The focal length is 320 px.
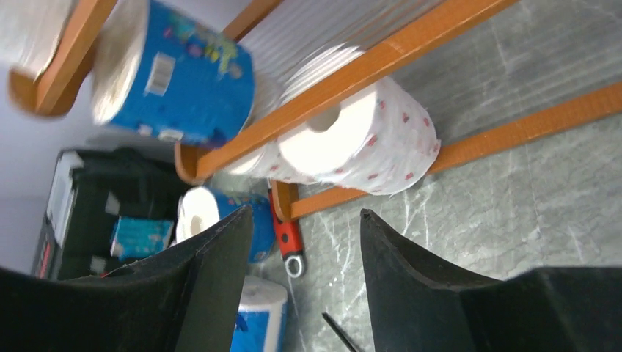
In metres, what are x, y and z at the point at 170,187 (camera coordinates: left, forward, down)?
(0.253, 0.548, 0.022)

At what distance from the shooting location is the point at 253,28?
1.007ft

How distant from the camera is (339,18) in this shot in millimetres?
306

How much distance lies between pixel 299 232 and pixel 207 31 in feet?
0.92

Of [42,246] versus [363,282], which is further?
[42,246]

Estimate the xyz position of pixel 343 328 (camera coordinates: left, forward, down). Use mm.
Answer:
(-32, 382, 186)

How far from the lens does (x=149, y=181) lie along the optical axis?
52.5cm

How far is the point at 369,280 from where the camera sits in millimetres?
117

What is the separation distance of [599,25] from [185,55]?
334mm

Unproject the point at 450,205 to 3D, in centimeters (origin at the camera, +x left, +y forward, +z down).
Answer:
(-13.5, 32.1, 3.2)

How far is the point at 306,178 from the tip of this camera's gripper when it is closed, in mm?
238

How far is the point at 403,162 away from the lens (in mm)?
280

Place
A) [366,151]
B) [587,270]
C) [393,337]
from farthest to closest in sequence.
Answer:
[366,151] → [393,337] → [587,270]

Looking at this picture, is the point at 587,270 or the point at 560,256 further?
the point at 560,256

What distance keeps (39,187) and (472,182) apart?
84.8 centimetres

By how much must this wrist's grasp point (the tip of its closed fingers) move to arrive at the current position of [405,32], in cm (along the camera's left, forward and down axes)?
(-6.1, 4.8, -10.7)

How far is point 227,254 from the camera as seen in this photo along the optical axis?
10.8 centimetres

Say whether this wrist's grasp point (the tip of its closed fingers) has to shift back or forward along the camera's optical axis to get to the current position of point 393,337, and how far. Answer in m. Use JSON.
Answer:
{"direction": "back", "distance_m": 0.068}

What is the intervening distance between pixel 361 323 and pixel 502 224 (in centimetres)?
19.0

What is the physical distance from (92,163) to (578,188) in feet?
2.08

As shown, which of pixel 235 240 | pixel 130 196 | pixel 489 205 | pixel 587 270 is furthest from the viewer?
pixel 130 196

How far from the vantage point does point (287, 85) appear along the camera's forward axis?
272 mm

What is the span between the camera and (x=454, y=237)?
314mm

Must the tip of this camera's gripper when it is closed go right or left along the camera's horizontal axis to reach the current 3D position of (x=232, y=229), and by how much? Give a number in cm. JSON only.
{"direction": "left", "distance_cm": 2.5}

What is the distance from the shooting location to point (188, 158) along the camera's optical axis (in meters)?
0.34

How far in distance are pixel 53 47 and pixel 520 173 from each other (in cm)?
37.8

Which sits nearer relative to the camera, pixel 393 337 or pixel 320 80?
pixel 393 337
